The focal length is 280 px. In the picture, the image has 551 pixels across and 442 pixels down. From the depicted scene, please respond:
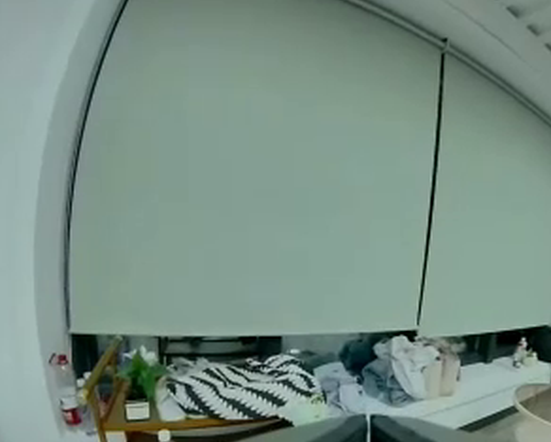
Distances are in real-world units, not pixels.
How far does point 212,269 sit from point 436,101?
156.0 centimetres

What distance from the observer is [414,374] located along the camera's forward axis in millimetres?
1203

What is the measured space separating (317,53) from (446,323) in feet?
5.596

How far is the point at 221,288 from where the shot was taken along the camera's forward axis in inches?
49.29

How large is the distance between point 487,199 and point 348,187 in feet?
3.462

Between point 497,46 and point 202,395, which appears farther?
point 497,46

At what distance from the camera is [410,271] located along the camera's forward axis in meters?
1.434

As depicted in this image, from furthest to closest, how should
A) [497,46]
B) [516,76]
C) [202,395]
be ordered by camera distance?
[516,76]
[497,46]
[202,395]

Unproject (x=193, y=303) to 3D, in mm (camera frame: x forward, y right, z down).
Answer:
(1225, -359, 336)

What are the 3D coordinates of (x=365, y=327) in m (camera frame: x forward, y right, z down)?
(1.359, 0.446, 0.550)

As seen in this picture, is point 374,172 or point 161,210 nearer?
point 161,210

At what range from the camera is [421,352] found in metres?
1.275

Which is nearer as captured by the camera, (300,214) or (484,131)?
(300,214)

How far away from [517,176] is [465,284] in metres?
1.003

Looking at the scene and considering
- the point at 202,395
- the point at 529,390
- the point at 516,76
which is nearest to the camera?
the point at 202,395

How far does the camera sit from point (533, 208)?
66.82 inches

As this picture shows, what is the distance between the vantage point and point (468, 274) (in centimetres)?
151.6

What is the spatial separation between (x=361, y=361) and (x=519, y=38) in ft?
8.068

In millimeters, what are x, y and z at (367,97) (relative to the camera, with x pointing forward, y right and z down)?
(1435, 441, -663)

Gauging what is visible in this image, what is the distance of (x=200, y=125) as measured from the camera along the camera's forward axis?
4.197ft

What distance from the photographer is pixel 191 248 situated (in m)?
1.242

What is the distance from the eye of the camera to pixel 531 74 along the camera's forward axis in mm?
1499

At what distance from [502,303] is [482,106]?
1454 millimetres
